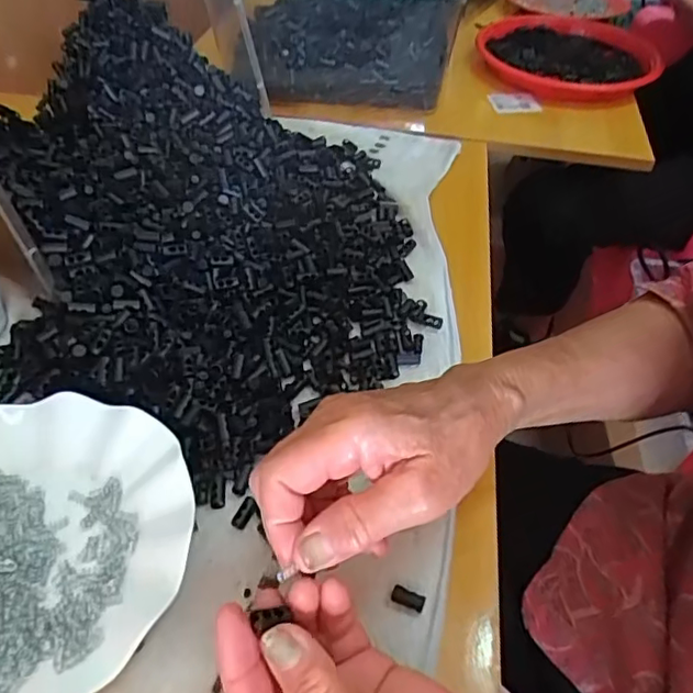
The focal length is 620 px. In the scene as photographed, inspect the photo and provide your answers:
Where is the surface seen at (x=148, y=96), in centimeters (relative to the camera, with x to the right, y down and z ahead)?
(-17.4, -22.0, 53.2)

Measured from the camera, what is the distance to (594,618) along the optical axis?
0.41 meters

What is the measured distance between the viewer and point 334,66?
0.69m

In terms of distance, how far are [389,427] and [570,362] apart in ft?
0.43

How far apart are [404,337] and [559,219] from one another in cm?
44.8

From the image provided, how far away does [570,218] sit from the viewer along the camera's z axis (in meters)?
0.82

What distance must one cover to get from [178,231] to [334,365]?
0.525 ft

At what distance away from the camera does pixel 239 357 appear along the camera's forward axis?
1.435 feet

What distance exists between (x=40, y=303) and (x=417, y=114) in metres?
0.48

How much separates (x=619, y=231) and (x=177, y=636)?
2.408 ft

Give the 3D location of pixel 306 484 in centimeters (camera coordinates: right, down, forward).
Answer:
(-1.8, 6.2, 28.7)

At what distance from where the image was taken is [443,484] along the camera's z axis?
0.28 meters

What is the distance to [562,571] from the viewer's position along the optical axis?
43.4 centimetres

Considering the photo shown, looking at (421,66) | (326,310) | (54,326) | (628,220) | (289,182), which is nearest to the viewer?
(54,326)

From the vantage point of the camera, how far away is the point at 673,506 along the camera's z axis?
45.4 centimetres

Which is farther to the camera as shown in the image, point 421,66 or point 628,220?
point 628,220

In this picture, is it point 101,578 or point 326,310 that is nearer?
point 101,578

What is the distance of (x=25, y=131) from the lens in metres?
0.53

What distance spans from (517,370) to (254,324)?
209 mm

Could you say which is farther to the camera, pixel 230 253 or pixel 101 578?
pixel 230 253

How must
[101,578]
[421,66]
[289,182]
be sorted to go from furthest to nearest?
[421,66] > [289,182] > [101,578]

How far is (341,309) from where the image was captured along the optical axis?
482 mm

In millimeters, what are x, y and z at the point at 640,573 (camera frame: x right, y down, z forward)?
(190, 146, 414)
